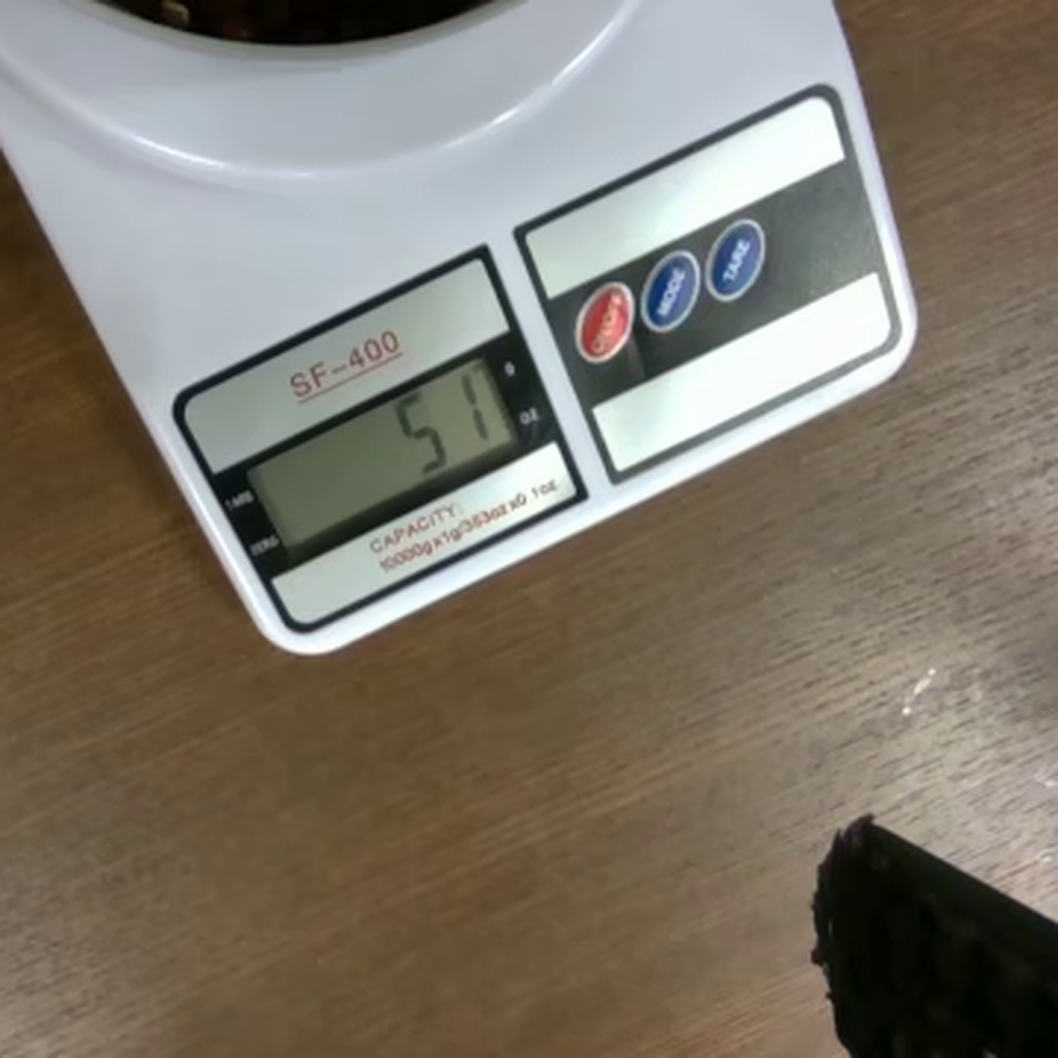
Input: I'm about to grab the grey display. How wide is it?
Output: Roughly 1.7 cm.
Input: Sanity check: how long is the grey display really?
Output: Roughly 5.1 cm.
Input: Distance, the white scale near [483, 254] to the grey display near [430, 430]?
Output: Roughly 3.5 cm.
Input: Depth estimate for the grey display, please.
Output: Roughly 19.0 cm.
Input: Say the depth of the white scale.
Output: Roughly 18.1 cm.
